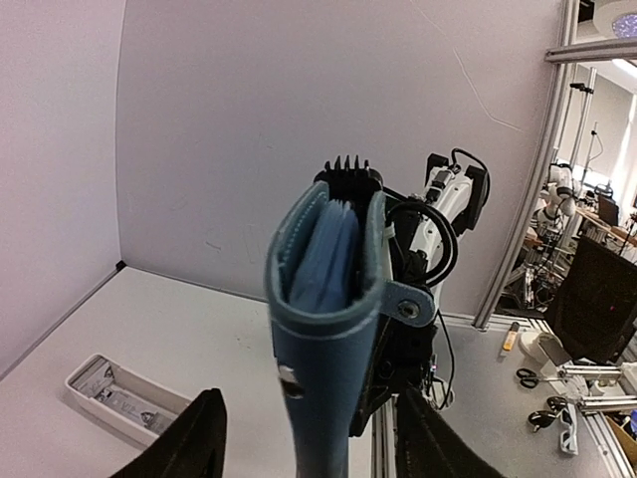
### Would you say the point at (x=242, y=154) or the point at (x=25, y=169) is farther from the camera?
The point at (x=242, y=154)

### Which is nearest the camera out of the point at (x=167, y=419) and the point at (x=486, y=345)?
The point at (x=167, y=419)

### What depth would a depth sensor at the camera report for the point at (x=244, y=219)? No need to be exact. Spell it out.
Thirty-two inches

